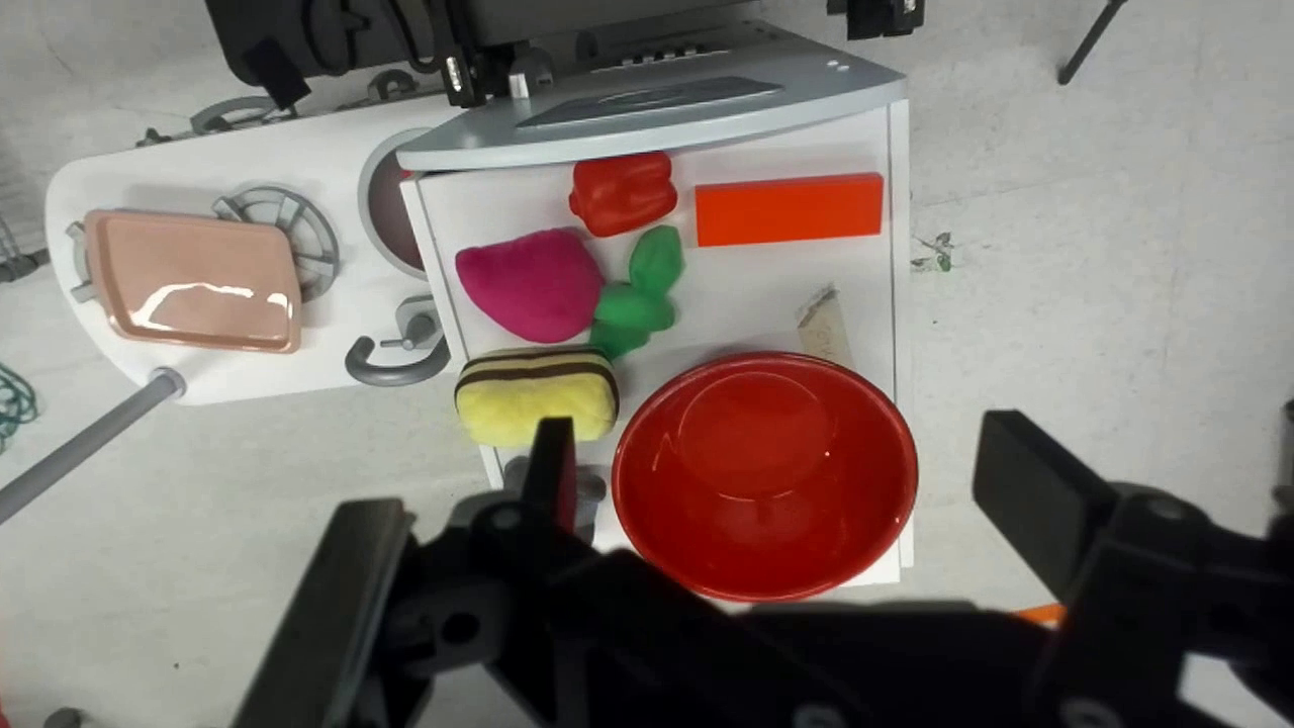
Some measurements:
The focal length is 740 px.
**Question:** From the camera's point of view, which is nearer: the bowl seen at (765,453) or the red pepper seen at (622,195)?
**Answer:** the red pepper

**Question:** Tell me the distance between the camera and the orange block seen at (811,208).
**Answer:** about 36.4 cm

**Question:** How much is the width of the orange block seen at (811,208)?
**Answer:** about 3.0 cm

**Question:** How long is the orange block seen at (811,208), measured along its longest visible side?
**Answer:** about 8.9 cm

